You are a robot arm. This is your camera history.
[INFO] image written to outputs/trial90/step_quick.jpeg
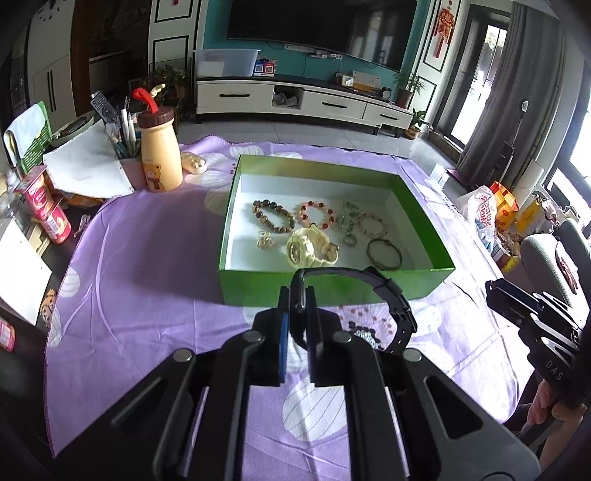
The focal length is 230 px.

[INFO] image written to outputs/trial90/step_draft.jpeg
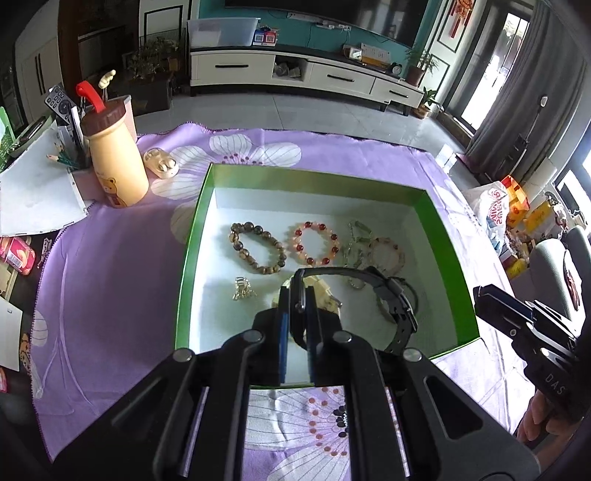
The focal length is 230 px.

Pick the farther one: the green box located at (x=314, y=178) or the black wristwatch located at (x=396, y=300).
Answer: green box
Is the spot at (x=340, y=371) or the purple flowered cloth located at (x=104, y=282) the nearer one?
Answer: spot at (x=340, y=371)
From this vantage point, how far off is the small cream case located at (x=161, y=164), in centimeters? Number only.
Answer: 28.2
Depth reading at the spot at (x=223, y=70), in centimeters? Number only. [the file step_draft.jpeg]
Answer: 124.0
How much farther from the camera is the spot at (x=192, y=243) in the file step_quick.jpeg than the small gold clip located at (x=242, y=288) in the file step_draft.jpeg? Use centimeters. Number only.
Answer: 7.4
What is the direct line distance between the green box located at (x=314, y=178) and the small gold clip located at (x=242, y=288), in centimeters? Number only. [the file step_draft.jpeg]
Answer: 14.1
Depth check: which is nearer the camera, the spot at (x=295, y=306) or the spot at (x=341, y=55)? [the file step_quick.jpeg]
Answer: spot at (x=295, y=306)
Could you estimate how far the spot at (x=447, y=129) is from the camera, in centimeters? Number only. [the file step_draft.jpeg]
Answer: 208.9
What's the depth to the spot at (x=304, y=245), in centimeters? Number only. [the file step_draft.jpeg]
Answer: 26.9
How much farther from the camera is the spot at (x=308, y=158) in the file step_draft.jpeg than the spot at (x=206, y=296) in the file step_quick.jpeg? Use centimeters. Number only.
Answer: 13.7
